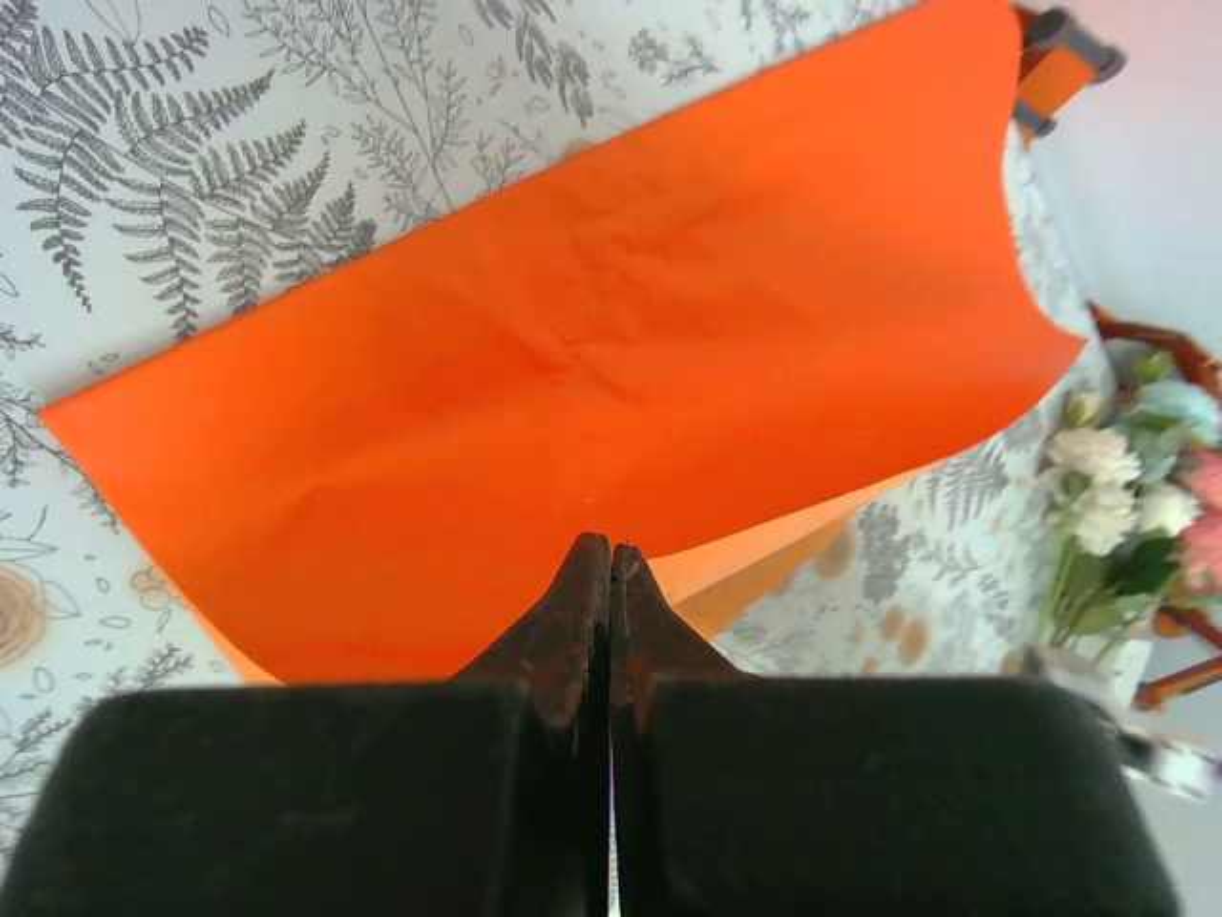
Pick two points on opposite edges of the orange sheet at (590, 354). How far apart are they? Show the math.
Actual size ≈ 19.7 cm
Edge pixels: (515, 185), (677, 550)
Size in pixels = √((677 - 515)² + (550 - 185)²) = 399 px
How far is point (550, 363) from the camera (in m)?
0.35
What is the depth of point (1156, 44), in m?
0.46
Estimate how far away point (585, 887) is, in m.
0.07
